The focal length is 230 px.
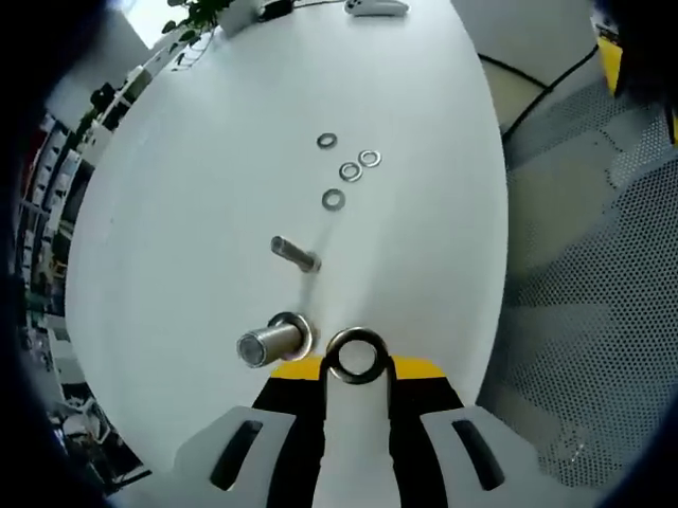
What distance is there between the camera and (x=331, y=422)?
0.15 meters

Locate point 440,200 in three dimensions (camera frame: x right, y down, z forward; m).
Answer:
(0.073, -0.048, 0.173)

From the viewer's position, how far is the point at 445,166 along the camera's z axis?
6.99 inches

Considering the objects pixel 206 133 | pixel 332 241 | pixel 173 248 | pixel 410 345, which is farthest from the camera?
pixel 206 133

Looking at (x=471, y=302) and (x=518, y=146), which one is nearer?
(x=471, y=302)

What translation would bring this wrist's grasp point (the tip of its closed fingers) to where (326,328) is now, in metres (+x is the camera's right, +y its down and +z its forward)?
(-0.017, 0.003, 0.040)

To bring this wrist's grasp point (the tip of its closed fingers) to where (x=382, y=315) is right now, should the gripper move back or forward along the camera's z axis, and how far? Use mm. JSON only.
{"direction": "forward", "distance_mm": 37}

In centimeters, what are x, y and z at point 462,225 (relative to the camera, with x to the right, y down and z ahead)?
(9.0, -2.6, 16.7)

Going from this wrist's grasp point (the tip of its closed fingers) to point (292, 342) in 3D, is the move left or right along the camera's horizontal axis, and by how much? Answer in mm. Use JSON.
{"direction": "left", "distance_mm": 37}

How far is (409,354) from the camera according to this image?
0.15 m

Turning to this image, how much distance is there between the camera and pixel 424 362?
9.3cm

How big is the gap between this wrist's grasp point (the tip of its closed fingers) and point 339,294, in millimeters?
50

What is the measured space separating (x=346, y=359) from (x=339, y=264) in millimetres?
74

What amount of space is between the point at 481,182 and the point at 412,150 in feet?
0.23

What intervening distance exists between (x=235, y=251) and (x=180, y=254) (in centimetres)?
8.2

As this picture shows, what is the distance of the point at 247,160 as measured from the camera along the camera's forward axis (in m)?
0.20

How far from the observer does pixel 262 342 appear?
10.1 centimetres

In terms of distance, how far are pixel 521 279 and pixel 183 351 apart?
1.115 ft

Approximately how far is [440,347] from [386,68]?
32.3 centimetres

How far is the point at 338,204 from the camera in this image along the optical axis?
18.1 centimetres

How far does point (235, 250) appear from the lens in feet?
0.61

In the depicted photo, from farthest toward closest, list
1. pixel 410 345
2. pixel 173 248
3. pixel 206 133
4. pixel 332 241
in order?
pixel 206 133
pixel 173 248
pixel 332 241
pixel 410 345

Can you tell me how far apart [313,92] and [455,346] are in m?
0.30

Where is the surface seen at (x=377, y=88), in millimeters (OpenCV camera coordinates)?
(29, -197, 205)

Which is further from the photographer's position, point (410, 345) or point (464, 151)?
point (464, 151)

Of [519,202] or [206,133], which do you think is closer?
[519,202]

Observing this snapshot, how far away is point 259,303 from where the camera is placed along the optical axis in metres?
0.17
